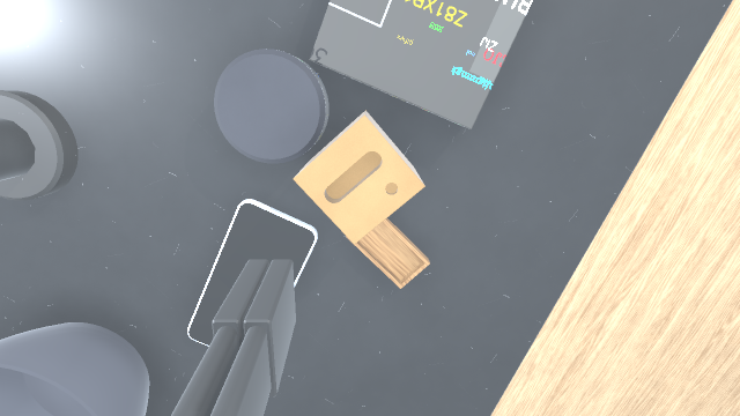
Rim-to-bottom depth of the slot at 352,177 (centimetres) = 1.2
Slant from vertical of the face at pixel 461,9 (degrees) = 90
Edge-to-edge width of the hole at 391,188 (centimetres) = 0.9
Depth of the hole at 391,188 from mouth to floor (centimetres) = 0.4
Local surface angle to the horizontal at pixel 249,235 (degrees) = 0
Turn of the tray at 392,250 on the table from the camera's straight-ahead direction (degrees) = 44
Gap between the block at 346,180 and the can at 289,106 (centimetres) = 0.7
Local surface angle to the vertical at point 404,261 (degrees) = 90
